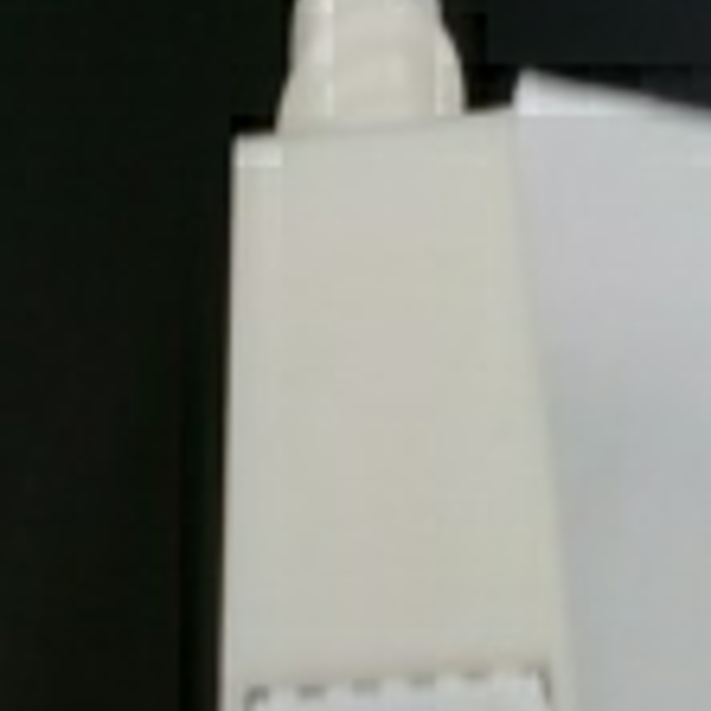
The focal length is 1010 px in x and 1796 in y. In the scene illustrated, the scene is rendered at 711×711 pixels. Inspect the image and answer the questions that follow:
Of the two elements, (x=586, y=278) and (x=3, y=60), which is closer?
(x=586, y=278)

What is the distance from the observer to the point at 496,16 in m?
0.19

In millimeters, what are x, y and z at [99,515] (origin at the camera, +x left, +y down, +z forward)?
(39, 14, 152)

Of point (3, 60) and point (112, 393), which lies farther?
point (3, 60)

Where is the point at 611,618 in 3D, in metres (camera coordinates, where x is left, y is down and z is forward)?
(-0.036, 0.021, 0.143)

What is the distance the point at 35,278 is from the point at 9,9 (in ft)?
0.14

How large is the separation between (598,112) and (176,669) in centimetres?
9.2

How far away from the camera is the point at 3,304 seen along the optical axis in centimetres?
16.8

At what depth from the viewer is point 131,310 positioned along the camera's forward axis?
16.6 centimetres

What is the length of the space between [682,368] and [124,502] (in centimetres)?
8.7

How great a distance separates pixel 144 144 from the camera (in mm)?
180

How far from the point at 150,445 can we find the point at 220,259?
0.02m

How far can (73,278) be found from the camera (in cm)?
16.9

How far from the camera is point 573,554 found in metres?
0.15

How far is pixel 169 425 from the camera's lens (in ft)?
0.52

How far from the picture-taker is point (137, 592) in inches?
5.80

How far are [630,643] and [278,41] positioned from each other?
0.09 m

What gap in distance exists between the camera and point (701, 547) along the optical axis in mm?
147

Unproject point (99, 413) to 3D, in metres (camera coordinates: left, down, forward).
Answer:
(0.040, 0.005, 0.159)

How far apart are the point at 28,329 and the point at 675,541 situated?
0.10 m
